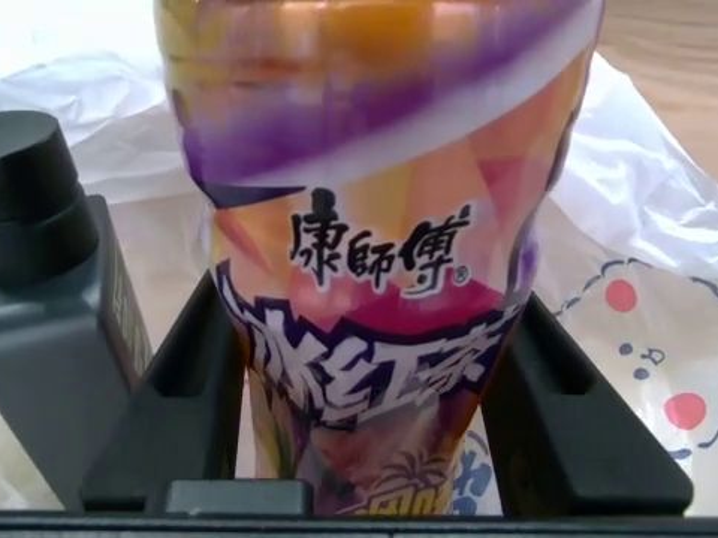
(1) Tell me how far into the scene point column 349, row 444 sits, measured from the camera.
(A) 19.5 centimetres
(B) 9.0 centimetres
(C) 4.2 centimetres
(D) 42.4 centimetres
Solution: (B) 9.0 centimetres
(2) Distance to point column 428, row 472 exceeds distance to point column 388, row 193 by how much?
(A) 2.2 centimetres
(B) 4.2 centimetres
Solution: (B) 4.2 centimetres
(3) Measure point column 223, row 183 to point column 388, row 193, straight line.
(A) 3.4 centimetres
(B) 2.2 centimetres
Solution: (B) 2.2 centimetres
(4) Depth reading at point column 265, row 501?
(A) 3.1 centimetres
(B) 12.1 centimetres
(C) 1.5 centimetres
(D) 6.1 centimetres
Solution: (D) 6.1 centimetres
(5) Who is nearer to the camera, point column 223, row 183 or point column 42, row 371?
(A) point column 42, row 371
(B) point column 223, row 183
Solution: (B) point column 223, row 183
